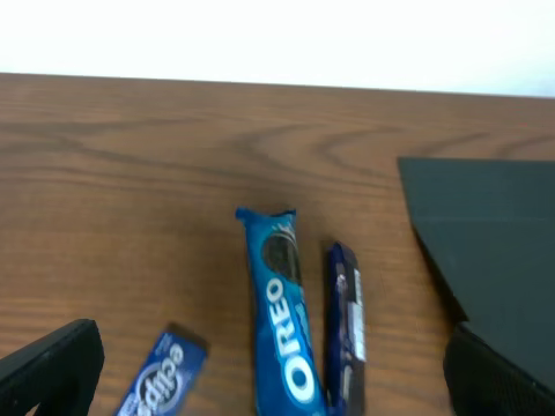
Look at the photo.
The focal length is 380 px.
Operator: With pixel (178, 305) as zero, what's the depth of pixel (176, 176) (cm)? Round it. Spell it out.
Robot: Seven centimetres
Operator: From where this photo was taken, how far away is pixel (436, 134) (cm)? Round it. Spell it out.
Robot: Forty-three centimetres
Operator: Based on this photo, what's the distance between pixel (176, 176) and pixel (385, 237) (cm)? Round it. Spell it out.
Robot: Twenty-two centimetres
Operator: Say which is nearer to the lens: pixel (453, 58) or pixel (385, 237).
Robot: Pixel (385, 237)
